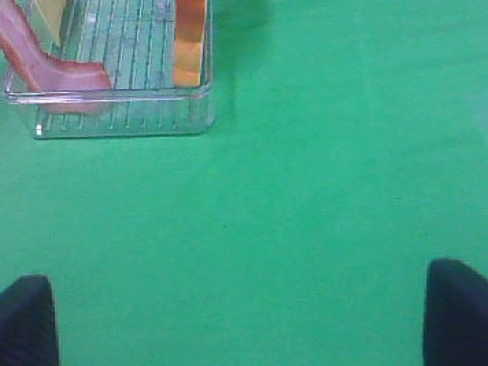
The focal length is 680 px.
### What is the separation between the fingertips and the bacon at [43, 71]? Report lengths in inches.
15.4

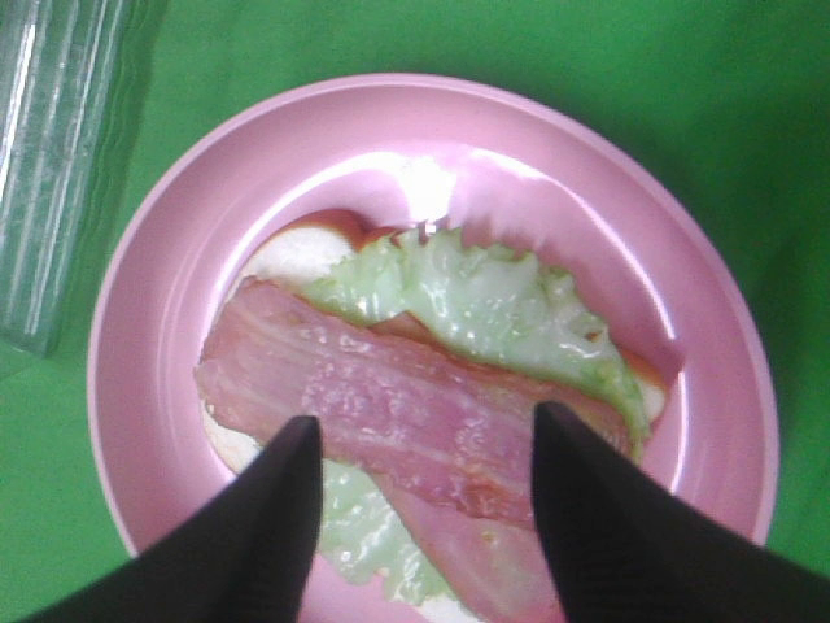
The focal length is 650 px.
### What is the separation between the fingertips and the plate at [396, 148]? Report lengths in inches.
4.4

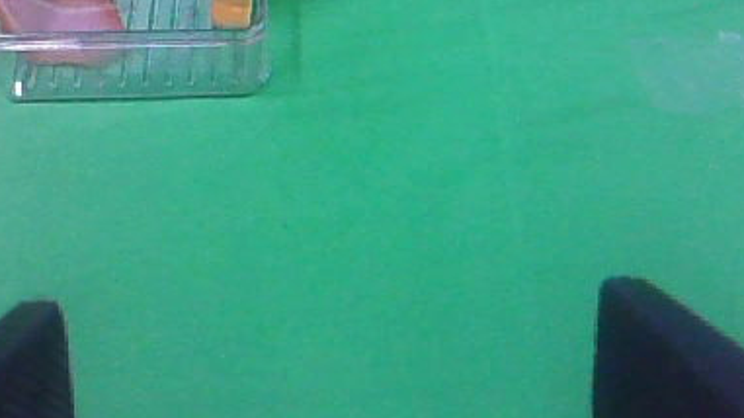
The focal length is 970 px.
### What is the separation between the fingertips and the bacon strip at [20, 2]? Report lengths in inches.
15.3

